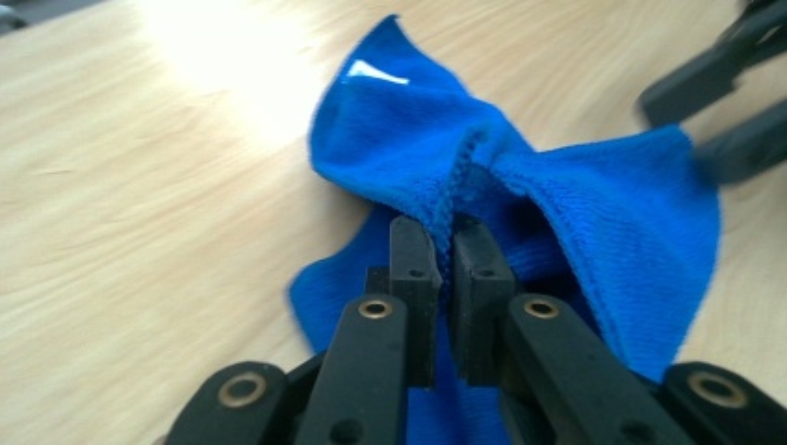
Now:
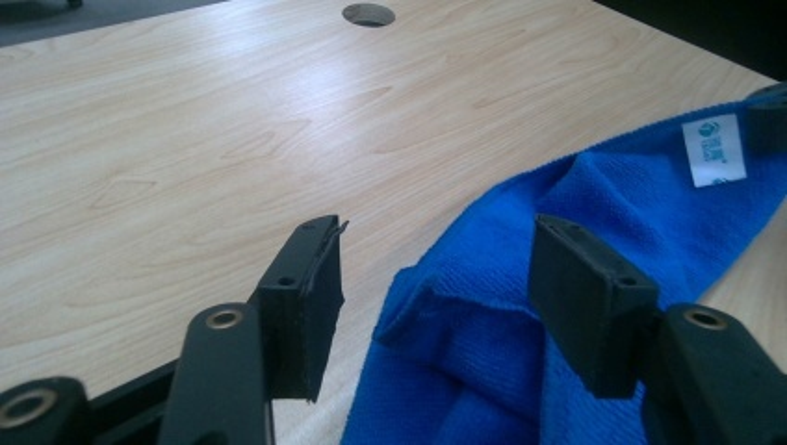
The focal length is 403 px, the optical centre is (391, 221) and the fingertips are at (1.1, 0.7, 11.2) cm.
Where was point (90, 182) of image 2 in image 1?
[3, 180]
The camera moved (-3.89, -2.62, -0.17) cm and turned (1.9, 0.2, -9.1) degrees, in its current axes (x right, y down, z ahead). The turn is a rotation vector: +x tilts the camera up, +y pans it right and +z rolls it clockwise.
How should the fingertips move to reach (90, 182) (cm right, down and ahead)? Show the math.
Same point in image 1: (3, 180)
Lens distortion: small
Corrected for the turn = (3, 180) rotated by (-1.9, -0.2, 9.1) degrees = (13, 133)
Parallax in x = 13 − 90 = -77 px
Pixels from centre = 13 − 391 = -378 px
Depth = (focal length × move right − pixels from centre × move ahead) ÷ parallax = (403 × (-3.89) − (-378) × (-0.17)) ÷ (-77) = (-1567.67 − 64.26) ÷ (-77) = -1631.93 ÷ (-77) = 21.2 cm
Right of the camera ≈ -16.1 cm
Down from the camera ≈ -2.1 cm
Offset = (right, down, depth) − fingertips = (-16.1, -2.1, 21.2) − (1.1, 0.7, 11.2) = (-17.2, -2.8, 10.0) cm
If I closed now, would that point be between the fingertips? no
